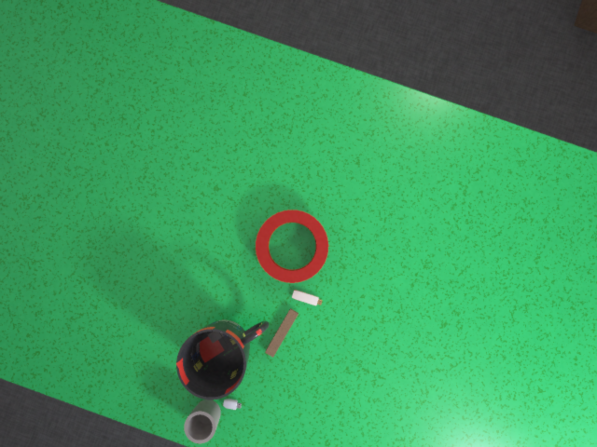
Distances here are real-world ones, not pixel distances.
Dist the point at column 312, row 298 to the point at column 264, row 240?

12.0 cm

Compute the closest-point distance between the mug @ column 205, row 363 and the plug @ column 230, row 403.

4.0 cm

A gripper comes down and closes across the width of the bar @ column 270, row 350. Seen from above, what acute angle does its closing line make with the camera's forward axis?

60 degrees

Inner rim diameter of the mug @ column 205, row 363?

8.8 cm

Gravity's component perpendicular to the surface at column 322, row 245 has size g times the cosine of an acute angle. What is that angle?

0 degrees

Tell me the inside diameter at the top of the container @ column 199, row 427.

3.7 cm

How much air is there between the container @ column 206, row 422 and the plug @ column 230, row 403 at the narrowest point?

0.7 cm

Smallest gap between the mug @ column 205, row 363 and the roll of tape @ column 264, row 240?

6.2 cm

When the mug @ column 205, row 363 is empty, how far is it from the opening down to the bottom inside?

8.3 cm

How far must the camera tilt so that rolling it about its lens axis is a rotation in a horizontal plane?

3 degrees

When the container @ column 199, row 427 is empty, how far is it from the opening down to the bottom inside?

4.3 cm

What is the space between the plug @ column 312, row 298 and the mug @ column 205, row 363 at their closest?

5.6 cm

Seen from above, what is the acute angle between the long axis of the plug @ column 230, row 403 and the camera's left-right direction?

10 degrees

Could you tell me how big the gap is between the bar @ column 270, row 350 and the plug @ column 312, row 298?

1.7 cm

